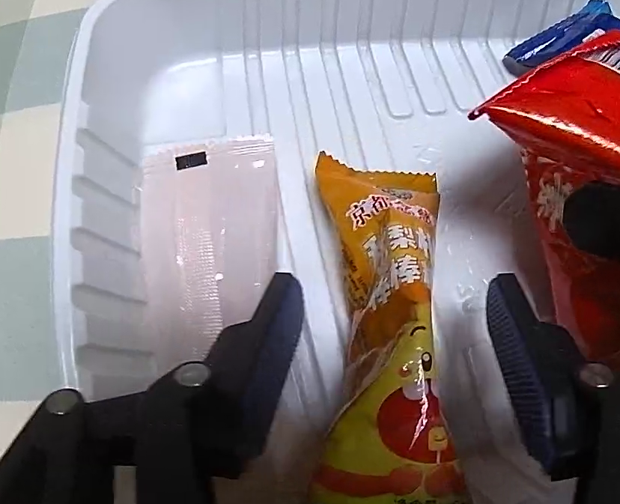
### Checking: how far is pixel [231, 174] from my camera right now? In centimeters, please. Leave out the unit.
14.8

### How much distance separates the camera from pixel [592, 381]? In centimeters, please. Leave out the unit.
6.8

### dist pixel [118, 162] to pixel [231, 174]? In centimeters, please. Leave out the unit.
3.8

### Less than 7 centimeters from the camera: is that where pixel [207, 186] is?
no

